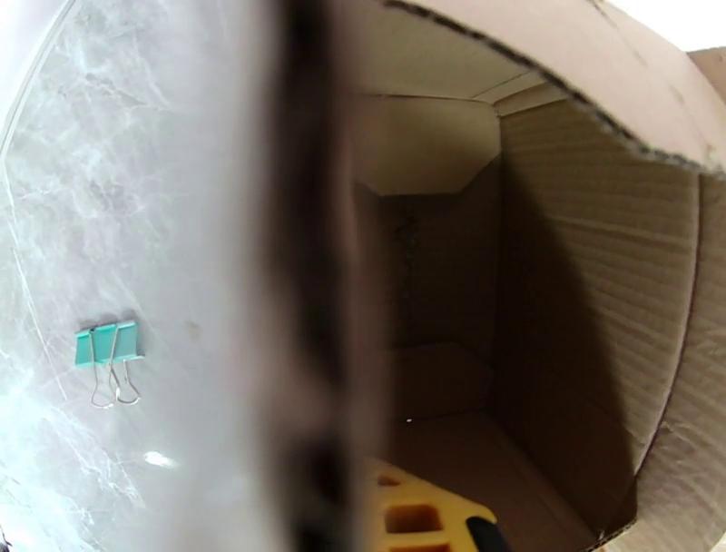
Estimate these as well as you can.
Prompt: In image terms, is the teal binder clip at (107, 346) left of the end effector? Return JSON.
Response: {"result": true}

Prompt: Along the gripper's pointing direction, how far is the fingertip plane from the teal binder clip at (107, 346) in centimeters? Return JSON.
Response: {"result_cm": 11.0}

